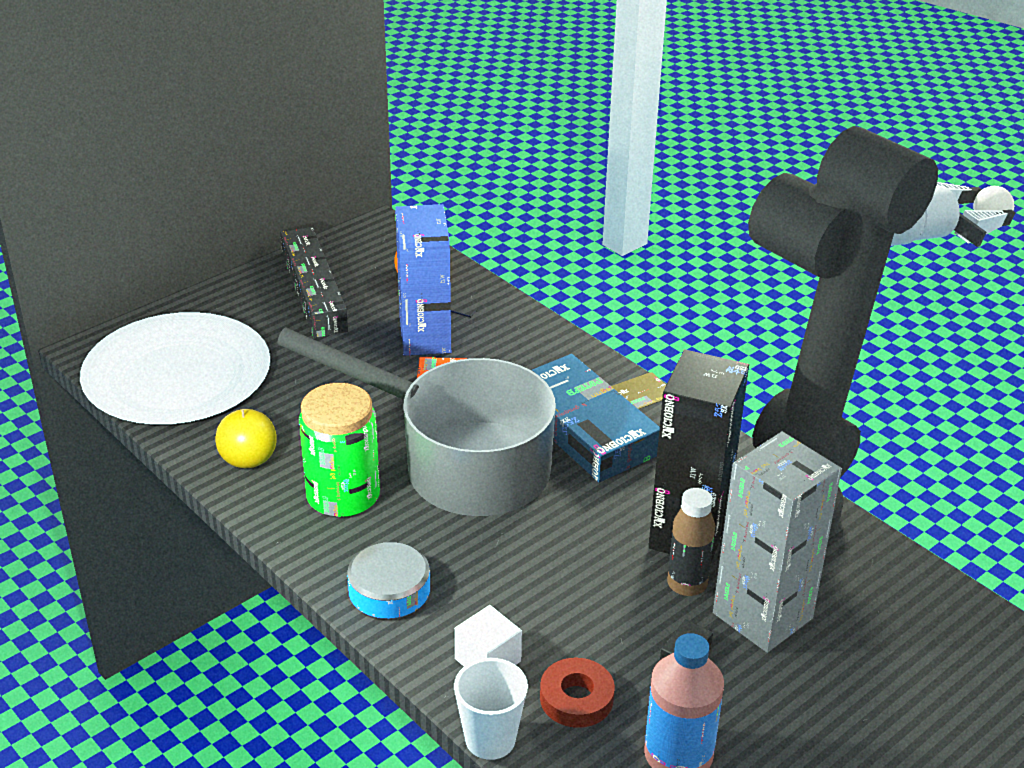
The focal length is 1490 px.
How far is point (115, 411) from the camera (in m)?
1.774
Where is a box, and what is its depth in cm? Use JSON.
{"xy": [314, 282], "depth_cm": 196.2}
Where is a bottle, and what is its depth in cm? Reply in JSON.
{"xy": [692, 544], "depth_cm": 152.4}
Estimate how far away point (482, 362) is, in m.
1.737
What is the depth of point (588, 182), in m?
3.490
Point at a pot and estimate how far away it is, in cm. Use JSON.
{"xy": [467, 421], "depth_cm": 178.6}
